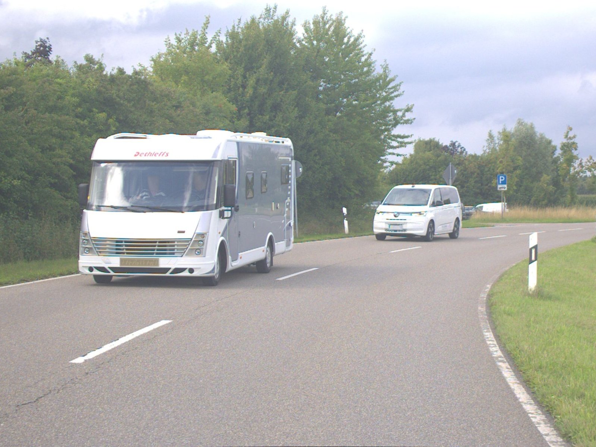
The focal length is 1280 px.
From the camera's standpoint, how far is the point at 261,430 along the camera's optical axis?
27.5 feet

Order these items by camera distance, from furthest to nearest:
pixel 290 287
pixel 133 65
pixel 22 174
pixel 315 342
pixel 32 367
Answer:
pixel 133 65
pixel 22 174
pixel 290 287
pixel 315 342
pixel 32 367

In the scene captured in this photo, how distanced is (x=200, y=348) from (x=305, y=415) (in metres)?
3.92

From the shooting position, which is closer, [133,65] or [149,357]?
[149,357]

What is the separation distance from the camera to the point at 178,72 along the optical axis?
45273 mm

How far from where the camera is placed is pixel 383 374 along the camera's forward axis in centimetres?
1110

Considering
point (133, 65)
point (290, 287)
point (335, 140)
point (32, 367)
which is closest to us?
point (32, 367)

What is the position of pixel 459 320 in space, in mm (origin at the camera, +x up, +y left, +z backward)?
(-1221, -2050, -16135)

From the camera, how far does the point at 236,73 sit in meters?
45.5

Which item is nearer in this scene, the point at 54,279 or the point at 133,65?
the point at 54,279

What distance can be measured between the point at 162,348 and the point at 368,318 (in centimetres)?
414

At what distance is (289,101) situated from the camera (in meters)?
49.6

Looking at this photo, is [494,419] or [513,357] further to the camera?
[513,357]

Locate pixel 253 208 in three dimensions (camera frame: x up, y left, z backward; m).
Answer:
(0.27, 0.79, -22.66)

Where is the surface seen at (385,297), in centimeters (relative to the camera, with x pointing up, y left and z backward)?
(-112, -133, -1941)

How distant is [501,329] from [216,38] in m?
40.8

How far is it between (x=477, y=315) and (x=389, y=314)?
3.87ft

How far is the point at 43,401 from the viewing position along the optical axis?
934cm

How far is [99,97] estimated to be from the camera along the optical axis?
3493 centimetres

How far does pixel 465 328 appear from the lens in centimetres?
1514

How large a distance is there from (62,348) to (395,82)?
4402 cm

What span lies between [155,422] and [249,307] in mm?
8619

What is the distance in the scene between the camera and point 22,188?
1196 inches
